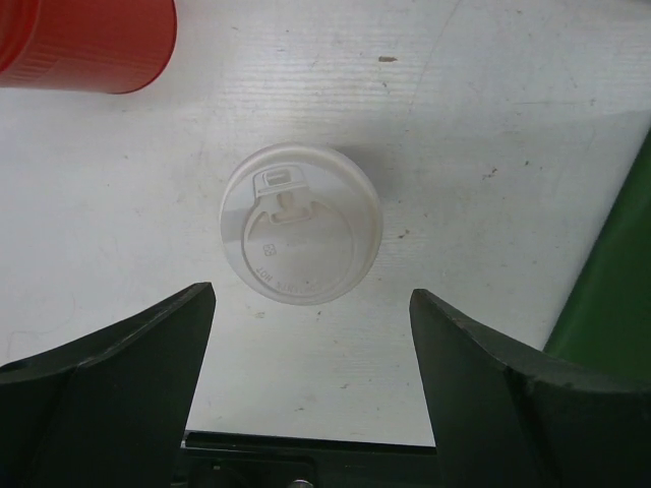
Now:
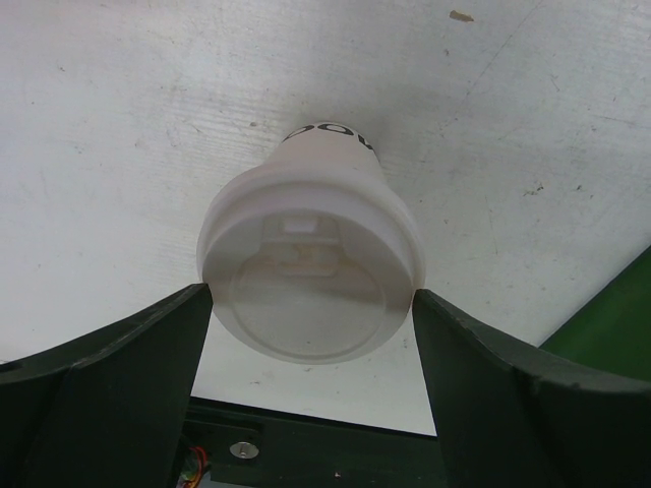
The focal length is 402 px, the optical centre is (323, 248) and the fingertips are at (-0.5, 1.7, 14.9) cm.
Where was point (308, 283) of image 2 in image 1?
[296, 228]
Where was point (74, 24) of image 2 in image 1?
[134, 125]
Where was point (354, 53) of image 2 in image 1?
[319, 101]
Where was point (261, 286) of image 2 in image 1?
[264, 239]
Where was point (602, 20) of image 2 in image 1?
[490, 36]
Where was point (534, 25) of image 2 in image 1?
[442, 52]
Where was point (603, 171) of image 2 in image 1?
[541, 145]
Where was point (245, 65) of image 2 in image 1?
[246, 126]
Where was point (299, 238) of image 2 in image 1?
[280, 187]
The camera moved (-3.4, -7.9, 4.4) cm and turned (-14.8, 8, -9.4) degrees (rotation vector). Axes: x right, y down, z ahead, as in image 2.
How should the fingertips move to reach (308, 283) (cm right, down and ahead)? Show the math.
In image 1: (296, 228)
Lens distortion: small
With the camera's turn undone = (296, 228) rotated by (14.8, -8, 9.4) degrees = (249, 110)
Disparity in y = 110 - 283 = -173 px
Pixels from centre = 110 - 248 = -138 px
Depth = (focal length * move down - pixels from centre * move ahead) / disparity = (402 * (-7.9) - (-138) * 4.4) / (-173) = (-3175.8 - (-607.2)) / (-173) = -2568.6 / (-173) = 14.8 cm
Right of the camera = (x - centre x) * depth / focal length = (308 - 323) * 14.8 / 402 = -0.6 cm
Down from the camera = (y - centre y) * depth / focal length = (283 - 248) * 14.8 / 402 = 1.3 cm
Offset = (right, down, depth) - fingertips = (-0.6, 1.3, 14.8) - (-0.5, 1.7, 14.9) = (-0.1, -0.4, -0.1) cm
Is that point where the fingertips would close? yes
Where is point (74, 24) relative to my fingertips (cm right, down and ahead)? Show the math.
In image 1: (134, 125)
Lens distortion: small
With the camera's turn undone = (134, 125) rotated by (14.8, -8, 9.4) degrees = (64, -62)
Disparity in y = -62 - 24 = -86 px
Pixels from centre = -62 - 248 = -310 px
Depth = (focal length * move down - pixels from centre * move ahead) / disparity = (402 * (-7.9) - (-310) * 4.4) / (-86) = (-3175.8 - (-1364)) / (-86) = -1811.8 / (-86) = 21.1 cm
Right of the camera: about -13.2 cm
Down from the camera: about -11.9 cm
Offset = (right, down, depth) - fingertips = (-13.2, -11.9, 21.1) - (-0.5, 1.7, 14.9) = (-12.7, -13.6, 6.2) cm
Is that point where the fingertips would close? no
